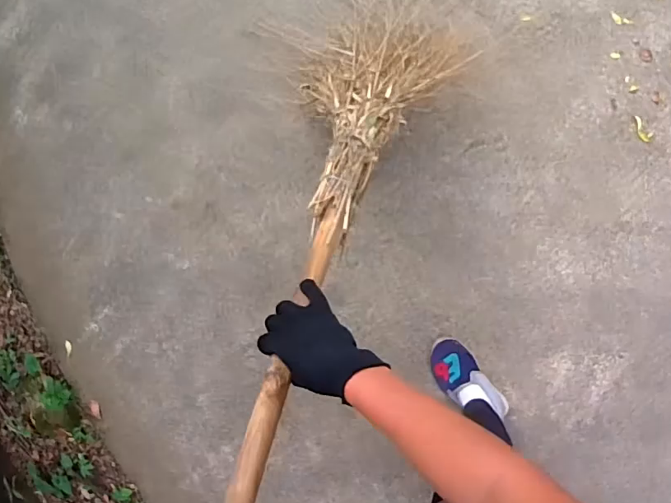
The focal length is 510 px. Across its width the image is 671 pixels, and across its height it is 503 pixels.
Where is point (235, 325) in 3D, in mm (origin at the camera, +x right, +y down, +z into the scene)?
(-257, 186, 1268)

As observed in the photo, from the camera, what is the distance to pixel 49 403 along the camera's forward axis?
1.343 meters

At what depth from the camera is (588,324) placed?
1.112 meters

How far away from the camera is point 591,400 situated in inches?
43.06

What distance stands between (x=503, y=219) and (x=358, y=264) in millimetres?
363

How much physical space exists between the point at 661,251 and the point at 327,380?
0.986 meters

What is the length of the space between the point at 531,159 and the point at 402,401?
0.900 metres

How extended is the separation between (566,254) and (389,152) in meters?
0.497

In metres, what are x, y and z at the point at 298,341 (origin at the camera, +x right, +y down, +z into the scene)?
(-0.042, 0.099, 0.560)

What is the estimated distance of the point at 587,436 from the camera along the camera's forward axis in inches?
42.85

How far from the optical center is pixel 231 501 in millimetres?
458

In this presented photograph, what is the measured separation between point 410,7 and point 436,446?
3.558 ft

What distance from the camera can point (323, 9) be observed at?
1246 mm

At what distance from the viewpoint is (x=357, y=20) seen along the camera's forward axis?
1.182 m

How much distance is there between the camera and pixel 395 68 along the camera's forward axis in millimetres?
980

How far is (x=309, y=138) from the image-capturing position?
1248 millimetres

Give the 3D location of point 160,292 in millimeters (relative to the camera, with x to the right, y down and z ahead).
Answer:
(-484, 114, 1332)
